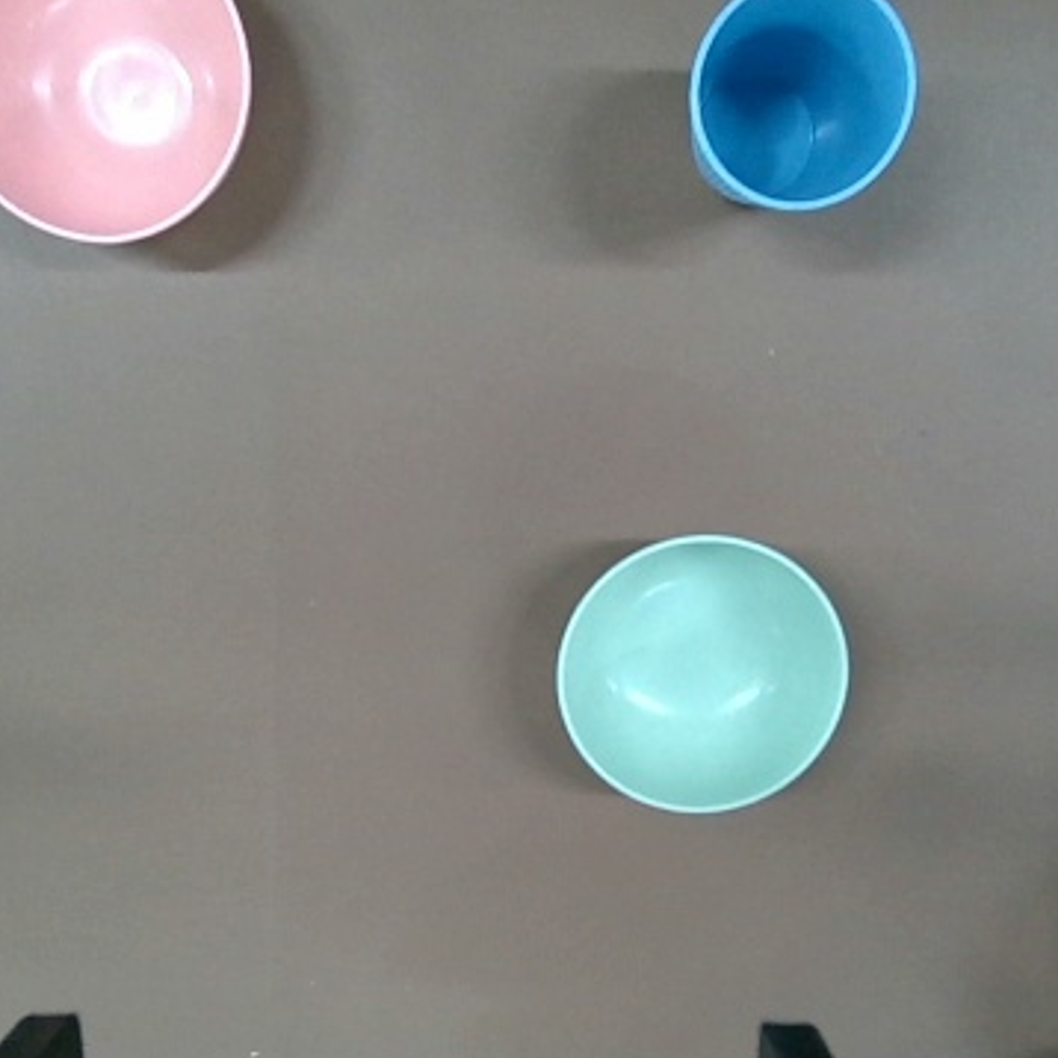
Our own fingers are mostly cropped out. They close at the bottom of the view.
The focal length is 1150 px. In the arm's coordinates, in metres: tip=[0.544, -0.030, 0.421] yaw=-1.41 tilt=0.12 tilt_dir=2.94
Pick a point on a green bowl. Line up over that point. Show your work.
Green bowl: at (698, 675)
Spot straight below the gripper: (511, 560)
Offset right in the picture ≈ 0.094 m
Offset up in the picture ≈ -0.058 m
Picture right, in the arm's axes = (cos(yaw), sin(yaw)) = (cos(-1.41), sin(-1.41)) = (0.160, -0.987)
Picture up, in the arm's axes = (-sin(yaw), cos(yaw)) = (0.987, 0.160)
Move = offset right × picture right + offset up × picture up = 0.094 × (0.160, -0.987) + (-0.058) × (0.987, 0.160) = (-0.042, -0.102) m
Goal = tip + move = (0.544, -0.030) + (-0.042, -0.102) = (0.502, -0.132) m
Length of the move = √((-0.042)² + (-0.102)²) = 0.110 m
Lined up before moving (within 0.02 m)? 0.110 ≥ 0.02, so no
